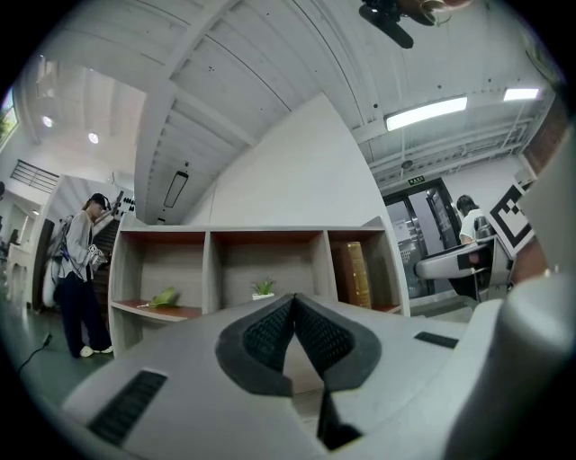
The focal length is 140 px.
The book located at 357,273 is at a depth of thirty-two centimetres.
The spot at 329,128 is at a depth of eighty-six centimetres.
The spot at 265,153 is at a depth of one hundred thirty centimetres.
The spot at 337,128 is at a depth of eighty-two centimetres.
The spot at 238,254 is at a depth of forty-two centimetres.
